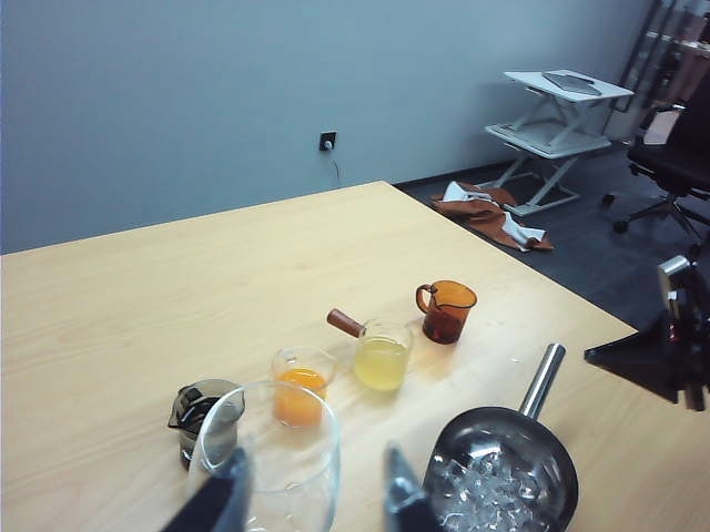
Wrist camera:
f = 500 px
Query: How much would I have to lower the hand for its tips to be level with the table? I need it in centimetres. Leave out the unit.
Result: 31.6
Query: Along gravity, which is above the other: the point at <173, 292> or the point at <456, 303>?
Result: point at <456, 303>
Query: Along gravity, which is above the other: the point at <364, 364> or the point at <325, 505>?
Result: point at <325, 505>
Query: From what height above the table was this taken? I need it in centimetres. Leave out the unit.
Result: 39.9
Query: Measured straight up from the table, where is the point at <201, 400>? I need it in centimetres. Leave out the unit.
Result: 4.6
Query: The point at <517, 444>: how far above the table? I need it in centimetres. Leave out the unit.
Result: 6.9
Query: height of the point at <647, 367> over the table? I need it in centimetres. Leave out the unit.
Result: 12.7
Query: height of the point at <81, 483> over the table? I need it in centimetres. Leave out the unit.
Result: 0.0
